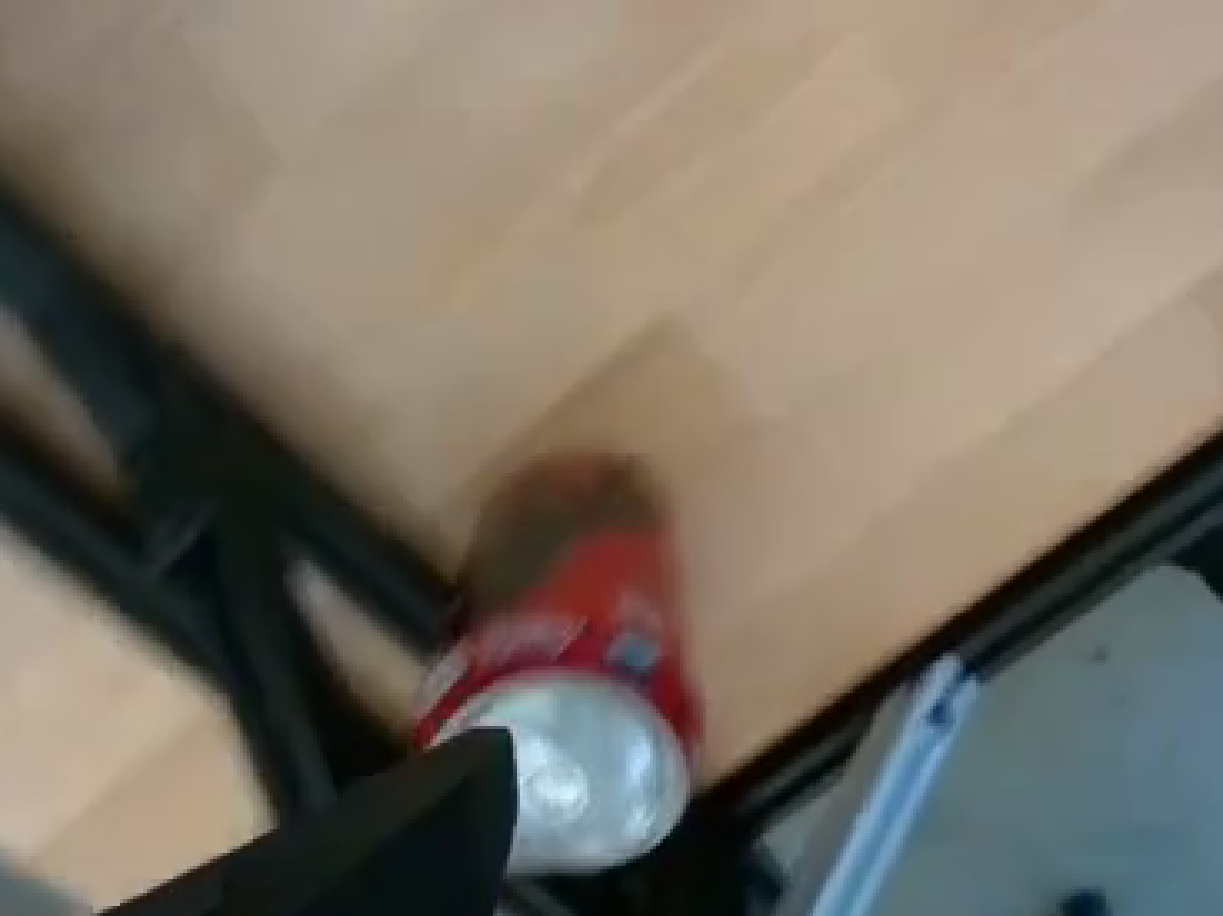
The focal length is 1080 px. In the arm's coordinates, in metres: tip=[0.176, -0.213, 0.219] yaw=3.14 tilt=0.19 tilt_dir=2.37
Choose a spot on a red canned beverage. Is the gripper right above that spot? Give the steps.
Red canned beverage: at (564, 671)
Spot straight below the gripper: (695, 282)
Offset right in the image ~ -0.039 m
Offset up in the image ~ -0.056 m
Image right, in the arm's axes = (cos(yaw), sin(yaw)) = (cos(3.14), sin(3.14)) = (-1.000, 0.002)
Image up, in the arm's axes = (-sin(yaw), cos(yaw)) = (-0.002, -1.000)
Move = offset right * image right + offset up * image up = -0.039 * (-1.000, 0.002) + (-0.056) * (-0.002, -1.000) = (0.039, 0.056) m
New position = tip + move = (0.176, -0.213) + (0.039, 0.056) = (0.215, -0.157) m
Length of the move = sqrt(0.039**2 + 0.056**2) = 0.068 m
Lined up (within 0.02 m)? 0.068 >= 0.02, so no
